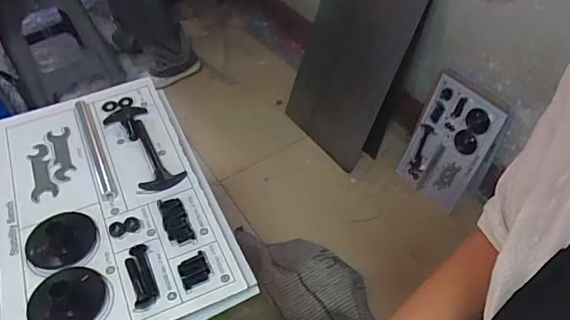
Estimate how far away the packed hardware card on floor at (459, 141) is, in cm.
135.4
